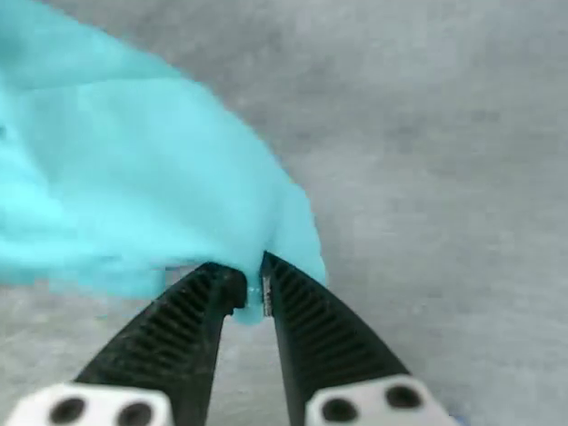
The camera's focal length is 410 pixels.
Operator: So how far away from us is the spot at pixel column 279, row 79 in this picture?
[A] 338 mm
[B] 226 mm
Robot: [B]
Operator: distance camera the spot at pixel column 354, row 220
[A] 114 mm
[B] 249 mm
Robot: [B]
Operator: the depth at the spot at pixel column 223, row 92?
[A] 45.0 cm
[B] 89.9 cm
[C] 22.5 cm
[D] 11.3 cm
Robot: [C]
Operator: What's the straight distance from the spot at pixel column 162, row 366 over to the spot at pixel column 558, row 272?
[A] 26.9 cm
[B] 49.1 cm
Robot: [A]
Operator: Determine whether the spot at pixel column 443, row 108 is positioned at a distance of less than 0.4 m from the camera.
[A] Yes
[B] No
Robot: [A]
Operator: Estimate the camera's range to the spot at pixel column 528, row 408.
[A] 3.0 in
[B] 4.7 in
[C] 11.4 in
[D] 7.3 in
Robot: [C]
